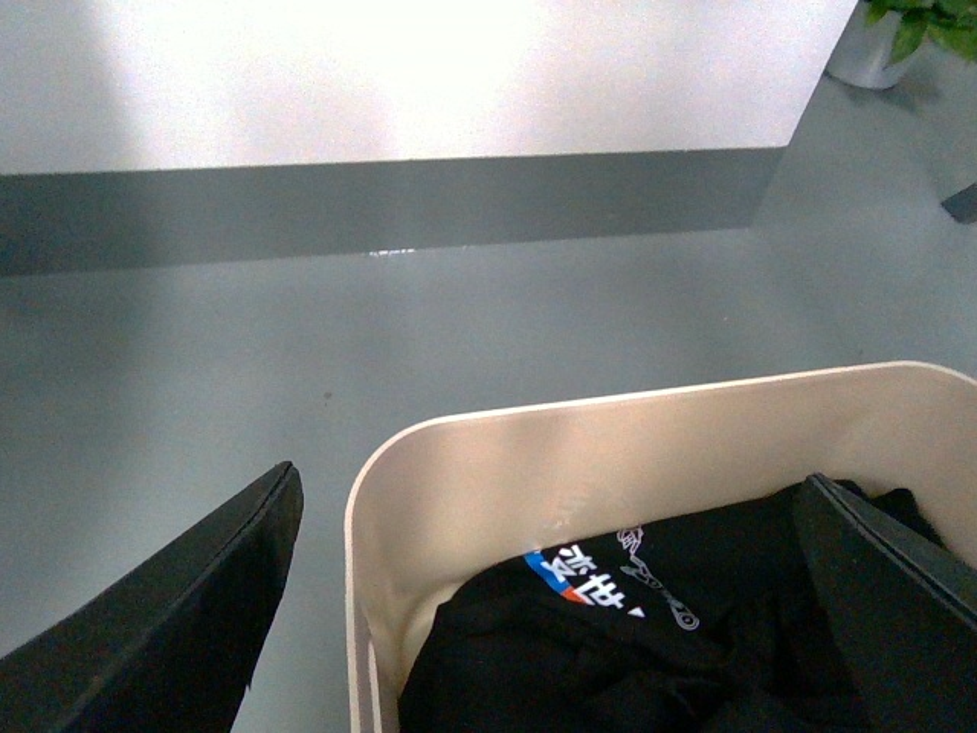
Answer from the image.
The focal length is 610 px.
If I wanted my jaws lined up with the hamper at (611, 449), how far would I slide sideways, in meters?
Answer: right 0.057
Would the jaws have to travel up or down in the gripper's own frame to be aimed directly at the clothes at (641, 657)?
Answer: down
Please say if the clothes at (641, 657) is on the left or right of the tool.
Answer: right
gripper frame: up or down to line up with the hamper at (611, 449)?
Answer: down
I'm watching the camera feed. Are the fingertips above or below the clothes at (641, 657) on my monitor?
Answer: above
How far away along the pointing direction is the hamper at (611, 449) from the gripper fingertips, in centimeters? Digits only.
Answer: 18.5
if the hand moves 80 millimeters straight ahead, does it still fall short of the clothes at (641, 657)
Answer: yes
